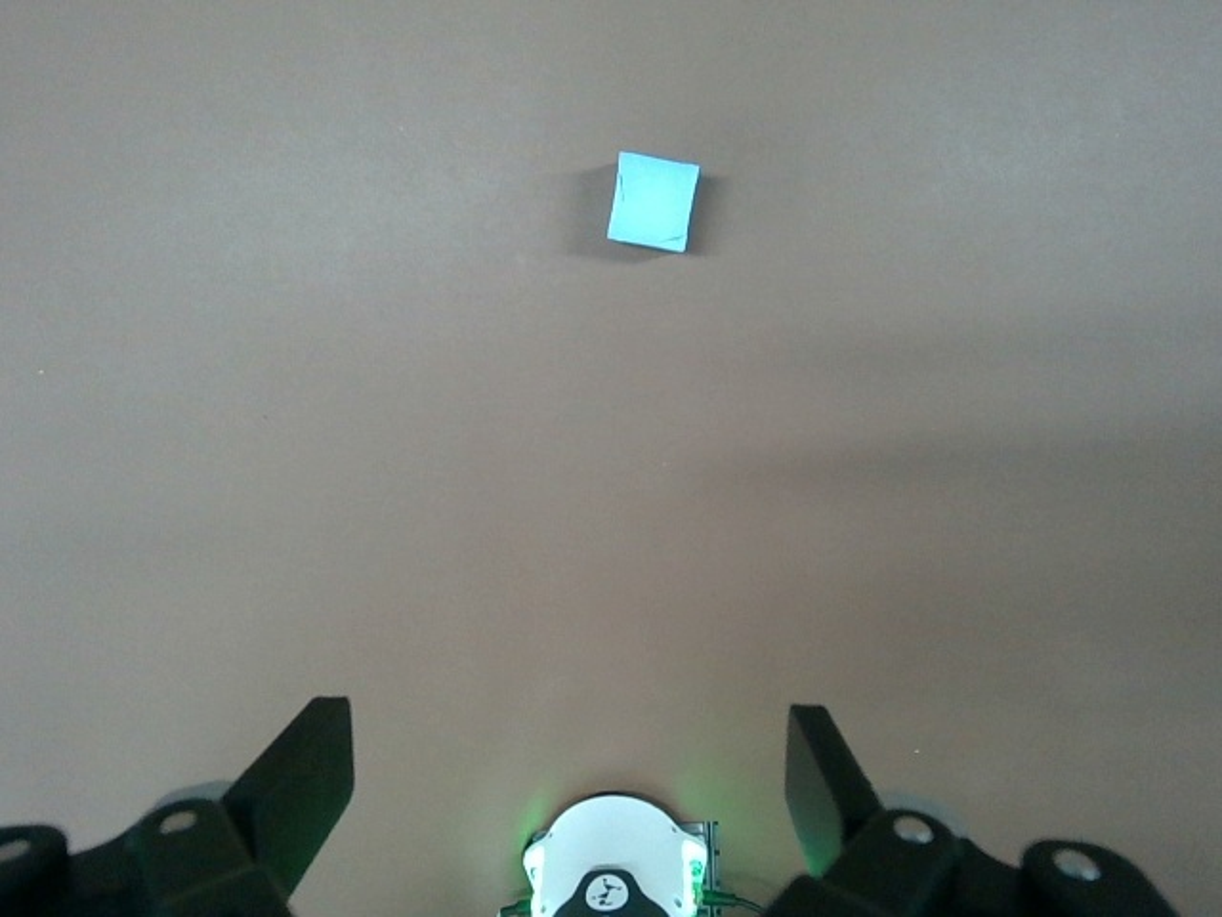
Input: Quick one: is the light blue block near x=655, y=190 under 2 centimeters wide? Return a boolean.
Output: false
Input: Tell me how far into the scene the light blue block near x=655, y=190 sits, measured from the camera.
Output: 54.0 centimeters
